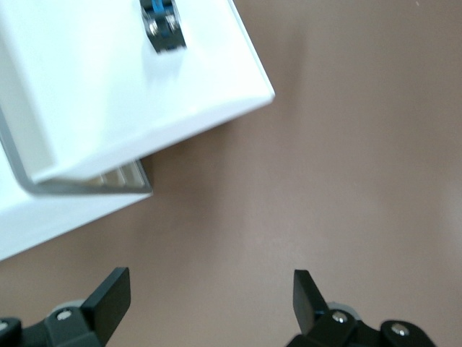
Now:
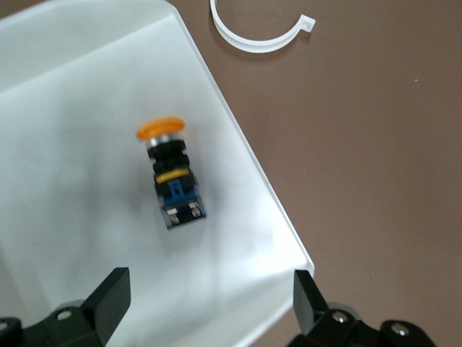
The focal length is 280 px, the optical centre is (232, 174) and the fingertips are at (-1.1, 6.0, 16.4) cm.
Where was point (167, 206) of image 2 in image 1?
[148, 15]
